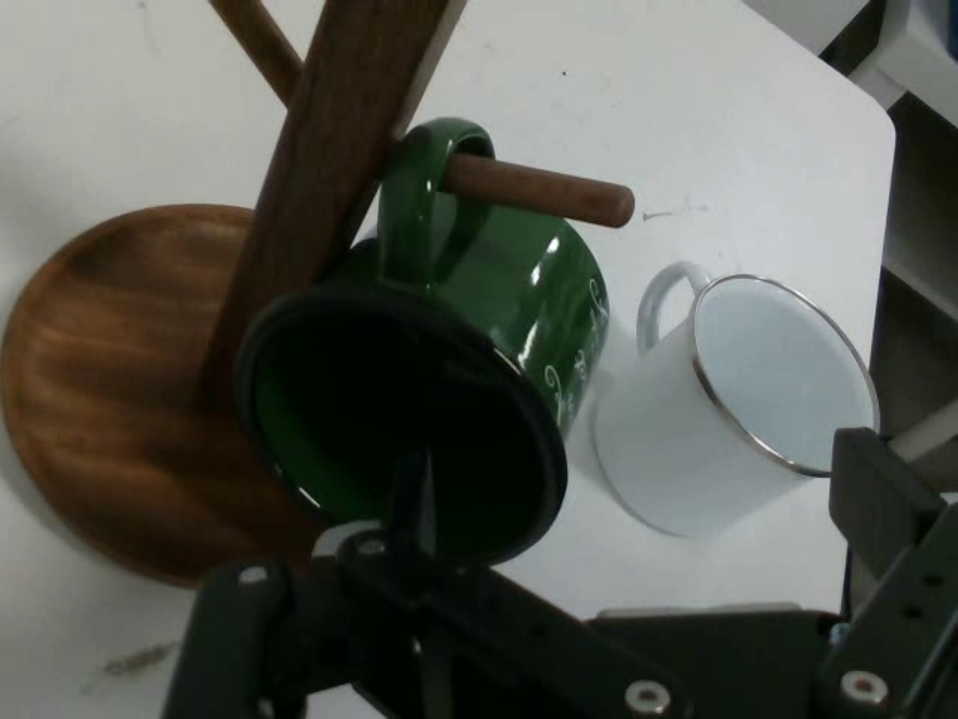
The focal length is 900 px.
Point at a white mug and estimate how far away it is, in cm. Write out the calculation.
Position in the image: (773, 405)
Edge pixels: (596, 444), (837, 328)
Apparent size = √((837 - 596)² + (444 - 328)²) = 267 px
True size ≈ 10.6 cm
Distance from the camera = focal length × true size / apparent size = 900 × 10.6 / 267 = 35.7 cm
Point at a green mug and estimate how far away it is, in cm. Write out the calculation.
Position in the image: (454, 336)
Edge pixels: (335, 268), (563, 451)
Apparent size = √((563 - 335)² + (451 - 268)²) = 292 px
True size ≈ 7.5 cm
Distance from the camera = focal length × true size / apparent size = 900 × 7.5 / 292 = 23.1 cm
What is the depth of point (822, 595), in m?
0.395
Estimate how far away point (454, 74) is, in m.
0.464
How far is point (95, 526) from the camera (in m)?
0.275
